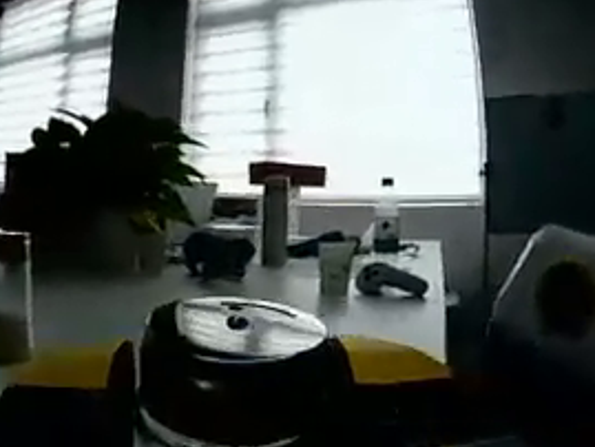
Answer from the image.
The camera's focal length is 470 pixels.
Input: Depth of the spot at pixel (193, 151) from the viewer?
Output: It's about 2.708 metres away.
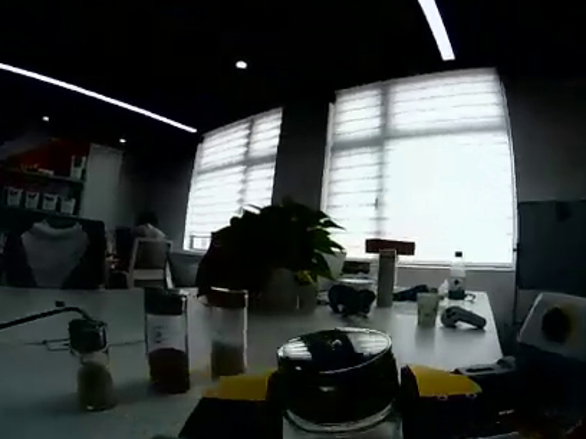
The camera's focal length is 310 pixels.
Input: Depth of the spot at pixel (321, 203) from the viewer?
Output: It's about 2.817 metres away.
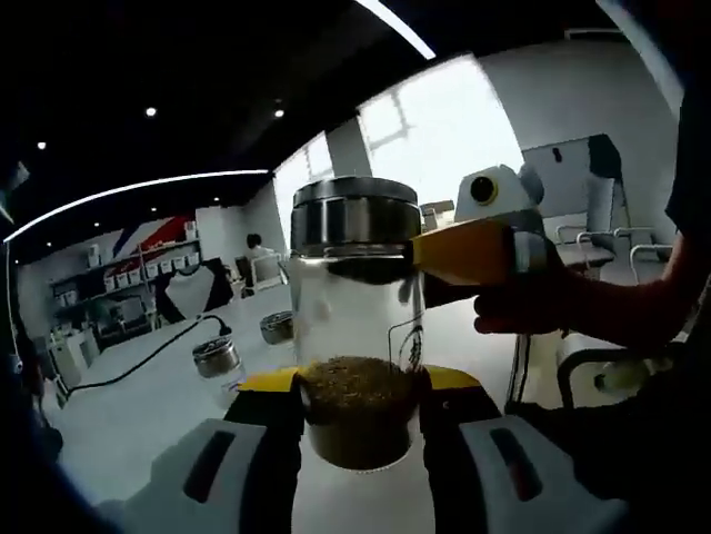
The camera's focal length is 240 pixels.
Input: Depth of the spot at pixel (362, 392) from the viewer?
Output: It's about 0.077 metres away.
